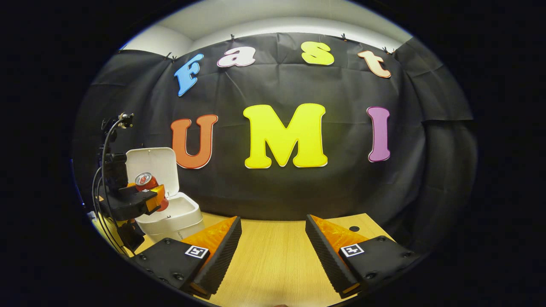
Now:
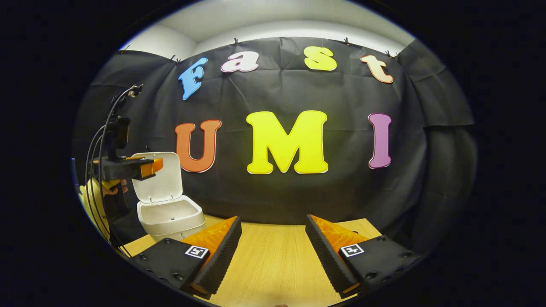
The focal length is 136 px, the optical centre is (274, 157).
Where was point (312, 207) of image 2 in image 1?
[311, 202]
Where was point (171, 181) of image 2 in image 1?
[167, 178]
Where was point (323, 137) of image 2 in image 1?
[322, 130]
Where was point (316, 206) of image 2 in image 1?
[316, 200]
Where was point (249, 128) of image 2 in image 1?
[246, 121]
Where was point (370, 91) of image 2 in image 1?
[368, 85]
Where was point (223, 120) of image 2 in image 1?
[220, 114]
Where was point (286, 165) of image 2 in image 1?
[285, 159]
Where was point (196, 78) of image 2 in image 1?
[192, 74]
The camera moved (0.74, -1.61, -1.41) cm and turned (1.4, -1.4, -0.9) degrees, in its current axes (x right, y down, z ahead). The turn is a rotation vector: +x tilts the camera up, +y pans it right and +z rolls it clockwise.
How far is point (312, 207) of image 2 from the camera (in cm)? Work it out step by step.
In image 1: (311, 202)
Lens distortion: too large to triangulate
Depth by eye ≈ 63.6 cm
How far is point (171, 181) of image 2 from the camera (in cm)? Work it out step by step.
In image 1: (167, 178)
Lens distortion: too large to triangulate
Depth by eye ≈ 39.0 cm
